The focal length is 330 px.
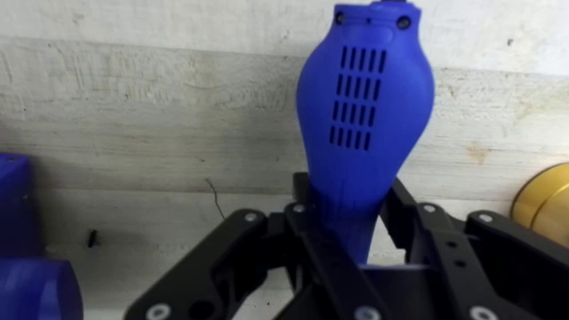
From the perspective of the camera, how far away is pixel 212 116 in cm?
19.6

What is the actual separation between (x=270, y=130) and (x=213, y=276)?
124 mm

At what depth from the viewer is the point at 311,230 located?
10.5 cm

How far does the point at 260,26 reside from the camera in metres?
0.17

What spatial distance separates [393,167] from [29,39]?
0.19 m

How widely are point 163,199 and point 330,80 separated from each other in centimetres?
14.9

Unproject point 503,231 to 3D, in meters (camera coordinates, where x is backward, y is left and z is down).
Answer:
(-0.112, -0.074, 0.024)

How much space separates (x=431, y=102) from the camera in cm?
12.8

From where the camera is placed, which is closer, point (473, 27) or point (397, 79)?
point (397, 79)

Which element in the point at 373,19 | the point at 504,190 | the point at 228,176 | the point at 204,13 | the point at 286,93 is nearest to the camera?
the point at 373,19

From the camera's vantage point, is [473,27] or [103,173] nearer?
[473,27]

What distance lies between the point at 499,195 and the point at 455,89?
0.10 m

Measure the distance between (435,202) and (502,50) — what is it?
4.23 inches

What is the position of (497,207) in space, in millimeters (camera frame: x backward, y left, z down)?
(-243, -157, 35)

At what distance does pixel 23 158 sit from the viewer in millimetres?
191

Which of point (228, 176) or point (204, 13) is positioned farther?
point (228, 176)

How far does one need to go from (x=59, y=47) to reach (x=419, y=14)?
17.7cm

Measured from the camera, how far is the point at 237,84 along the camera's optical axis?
18.8cm

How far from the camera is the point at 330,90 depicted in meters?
0.12

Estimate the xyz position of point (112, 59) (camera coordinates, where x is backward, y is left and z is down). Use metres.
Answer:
(-0.177, 0.095, -0.055)

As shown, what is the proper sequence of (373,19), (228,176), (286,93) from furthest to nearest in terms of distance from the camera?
(228,176) → (286,93) → (373,19)

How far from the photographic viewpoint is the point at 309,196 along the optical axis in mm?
140

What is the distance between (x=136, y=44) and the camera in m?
0.17
